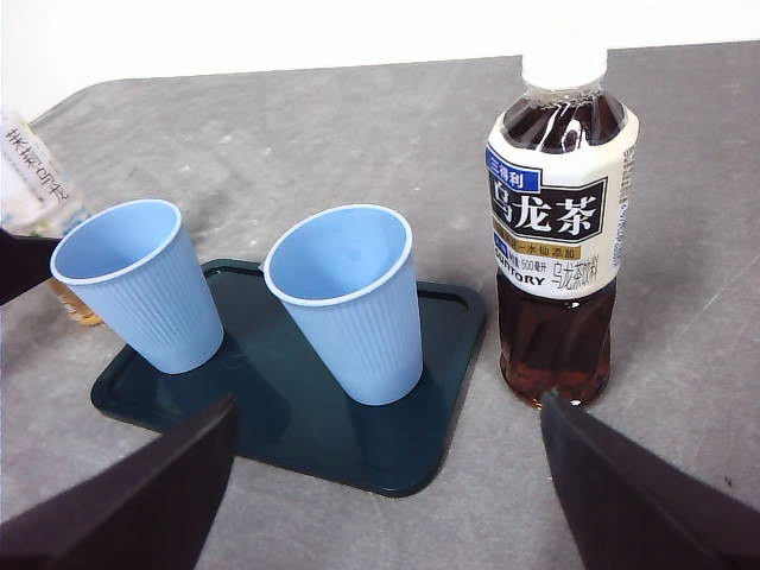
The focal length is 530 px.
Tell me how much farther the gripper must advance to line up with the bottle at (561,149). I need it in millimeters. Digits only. 98
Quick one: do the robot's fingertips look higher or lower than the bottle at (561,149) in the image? lower
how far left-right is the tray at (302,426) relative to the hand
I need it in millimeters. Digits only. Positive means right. -55
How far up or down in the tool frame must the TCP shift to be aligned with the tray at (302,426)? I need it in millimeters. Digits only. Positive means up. -133
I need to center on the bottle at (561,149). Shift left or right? right
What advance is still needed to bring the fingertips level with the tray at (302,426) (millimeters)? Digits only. 176
